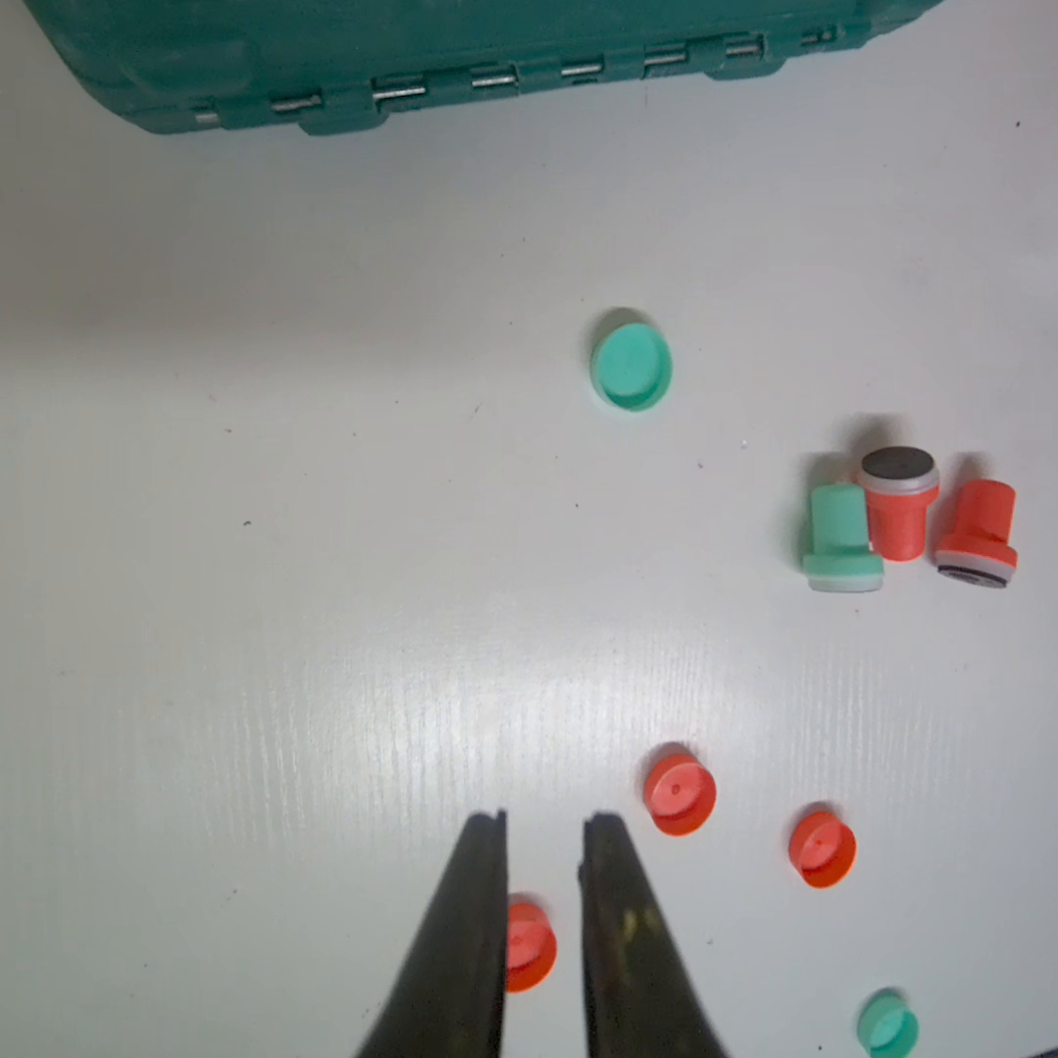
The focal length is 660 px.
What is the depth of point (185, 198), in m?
0.18
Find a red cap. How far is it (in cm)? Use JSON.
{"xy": [682, 794], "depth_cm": 24.5}
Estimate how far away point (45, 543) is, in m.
0.18
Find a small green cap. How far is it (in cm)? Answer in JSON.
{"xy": [630, 366], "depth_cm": 21.7}
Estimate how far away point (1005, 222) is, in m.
0.25
